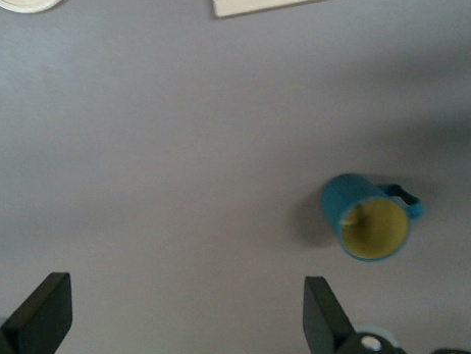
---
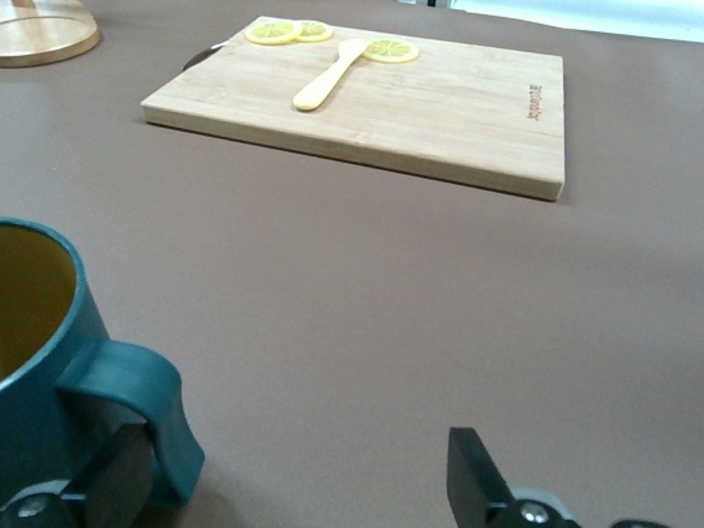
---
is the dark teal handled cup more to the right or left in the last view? left
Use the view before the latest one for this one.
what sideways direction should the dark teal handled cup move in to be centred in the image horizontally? left
